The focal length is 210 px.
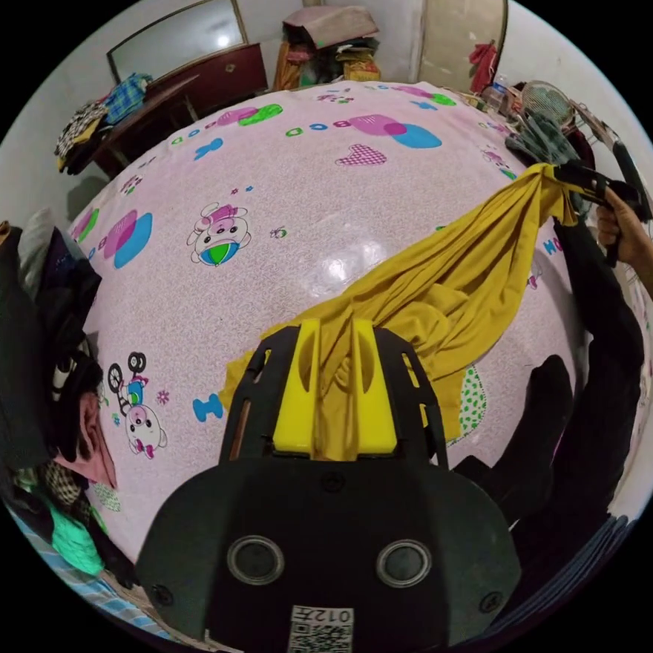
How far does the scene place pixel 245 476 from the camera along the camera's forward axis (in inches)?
1.85

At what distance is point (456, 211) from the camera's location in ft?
0.861

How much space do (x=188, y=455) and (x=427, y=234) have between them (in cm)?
43.7

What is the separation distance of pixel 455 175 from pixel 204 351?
1.647 feet

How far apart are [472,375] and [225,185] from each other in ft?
1.563

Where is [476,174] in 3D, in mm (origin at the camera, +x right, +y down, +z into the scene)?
(304, -304, 287)

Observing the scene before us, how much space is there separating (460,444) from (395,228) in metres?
0.286

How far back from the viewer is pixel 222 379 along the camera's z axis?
22.5cm

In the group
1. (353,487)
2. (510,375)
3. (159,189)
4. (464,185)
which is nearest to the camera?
(353,487)

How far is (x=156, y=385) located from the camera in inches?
8.95

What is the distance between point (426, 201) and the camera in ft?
0.877

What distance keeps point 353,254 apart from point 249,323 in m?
0.153

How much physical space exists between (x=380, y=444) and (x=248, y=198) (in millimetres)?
357

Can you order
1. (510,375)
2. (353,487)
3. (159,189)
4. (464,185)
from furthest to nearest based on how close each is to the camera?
(159,189) > (464,185) > (510,375) > (353,487)

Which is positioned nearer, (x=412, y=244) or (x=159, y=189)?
(x=412, y=244)

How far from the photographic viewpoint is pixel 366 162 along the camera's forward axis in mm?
291

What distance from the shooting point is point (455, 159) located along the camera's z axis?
0.297m

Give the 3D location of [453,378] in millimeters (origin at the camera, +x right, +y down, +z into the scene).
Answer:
(149, 62, 216)

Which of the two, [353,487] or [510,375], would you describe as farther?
[510,375]

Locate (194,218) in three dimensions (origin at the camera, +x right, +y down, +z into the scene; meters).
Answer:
(-0.222, -0.181, 0.284)

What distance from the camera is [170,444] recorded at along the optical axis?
210 millimetres

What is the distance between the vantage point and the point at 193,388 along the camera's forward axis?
225 millimetres
